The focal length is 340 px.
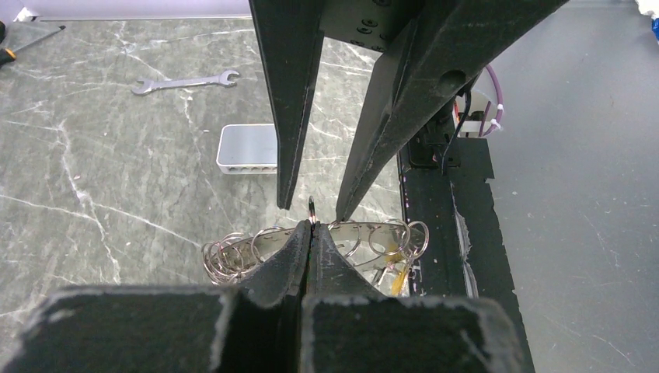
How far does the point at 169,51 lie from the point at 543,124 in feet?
2.036

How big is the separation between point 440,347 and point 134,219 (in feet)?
1.585

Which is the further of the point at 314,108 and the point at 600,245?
the point at 314,108

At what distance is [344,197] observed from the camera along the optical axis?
146 millimetres

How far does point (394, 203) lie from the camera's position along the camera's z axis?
440mm

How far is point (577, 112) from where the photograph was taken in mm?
502

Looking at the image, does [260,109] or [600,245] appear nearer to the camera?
[600,245]

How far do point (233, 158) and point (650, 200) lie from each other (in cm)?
55.1

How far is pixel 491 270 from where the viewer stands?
0.392m

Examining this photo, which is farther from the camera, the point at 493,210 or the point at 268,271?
the point at 493,210

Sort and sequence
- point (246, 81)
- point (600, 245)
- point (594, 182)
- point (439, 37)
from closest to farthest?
point (439, 37) < point (600, 245) < point (594, 182) < point (246, 81)

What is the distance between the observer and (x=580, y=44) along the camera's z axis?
572 mm

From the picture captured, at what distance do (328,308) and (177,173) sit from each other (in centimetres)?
48.3

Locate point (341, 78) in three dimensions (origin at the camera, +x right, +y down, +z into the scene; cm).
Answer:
(2.1, -18.0, 54.6)

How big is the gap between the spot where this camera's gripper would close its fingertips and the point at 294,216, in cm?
28.7

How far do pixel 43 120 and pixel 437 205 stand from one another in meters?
0.603

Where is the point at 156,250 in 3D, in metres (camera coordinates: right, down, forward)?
(-0.214, 0.077, 0.415)

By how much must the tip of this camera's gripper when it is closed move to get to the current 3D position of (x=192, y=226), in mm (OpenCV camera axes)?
(-169, 31, 280)

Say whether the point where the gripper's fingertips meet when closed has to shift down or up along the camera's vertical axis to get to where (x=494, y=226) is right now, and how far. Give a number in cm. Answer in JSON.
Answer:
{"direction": "down", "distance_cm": 3.0}

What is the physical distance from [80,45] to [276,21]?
2.294ft

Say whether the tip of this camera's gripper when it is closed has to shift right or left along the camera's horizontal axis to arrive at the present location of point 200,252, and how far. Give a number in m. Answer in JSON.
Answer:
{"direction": "left", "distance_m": 0.153}

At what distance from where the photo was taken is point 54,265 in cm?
40.8

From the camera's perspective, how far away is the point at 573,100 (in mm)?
513

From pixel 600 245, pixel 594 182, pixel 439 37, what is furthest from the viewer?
pixel 594 182

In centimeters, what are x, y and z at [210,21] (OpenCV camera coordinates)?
(-21.9, -31.1, 62.0)

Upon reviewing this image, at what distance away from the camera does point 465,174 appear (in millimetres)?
452

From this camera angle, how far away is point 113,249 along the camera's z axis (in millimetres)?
417
